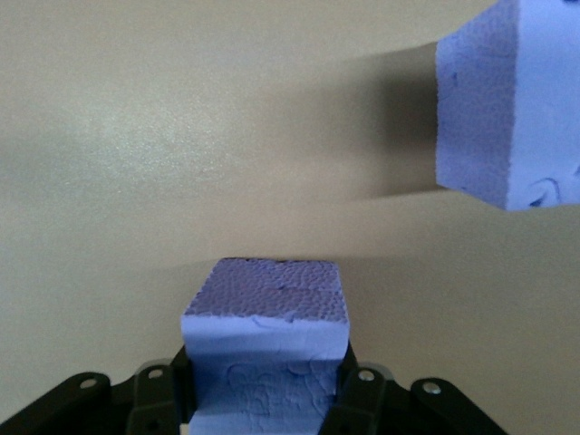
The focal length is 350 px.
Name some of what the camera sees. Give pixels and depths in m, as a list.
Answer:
- purple block (267, 326): 0.119 m

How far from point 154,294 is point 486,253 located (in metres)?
0.168

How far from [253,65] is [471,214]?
4.75 inches

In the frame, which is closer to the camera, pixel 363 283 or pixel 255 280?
pixel 255 280

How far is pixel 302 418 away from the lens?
128mm

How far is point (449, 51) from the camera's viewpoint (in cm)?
13.3

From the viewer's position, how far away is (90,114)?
0.161 m

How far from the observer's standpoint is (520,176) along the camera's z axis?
0.332 feet

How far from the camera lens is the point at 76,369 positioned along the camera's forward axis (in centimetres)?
19.7

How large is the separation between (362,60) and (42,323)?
213mm

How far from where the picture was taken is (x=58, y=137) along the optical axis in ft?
0.539

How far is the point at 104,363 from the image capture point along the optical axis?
195mm

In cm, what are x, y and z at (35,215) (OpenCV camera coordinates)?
(-12.9, -0.3, 17.5)

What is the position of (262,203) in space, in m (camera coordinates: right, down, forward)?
(-0.015, -0.009, 0.168)

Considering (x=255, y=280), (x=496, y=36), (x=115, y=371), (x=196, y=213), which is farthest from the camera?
(x=115, y=371)

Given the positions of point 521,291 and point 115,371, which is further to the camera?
point 115,371

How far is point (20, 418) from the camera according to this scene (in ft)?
0.300

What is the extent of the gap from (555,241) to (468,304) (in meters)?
0.050
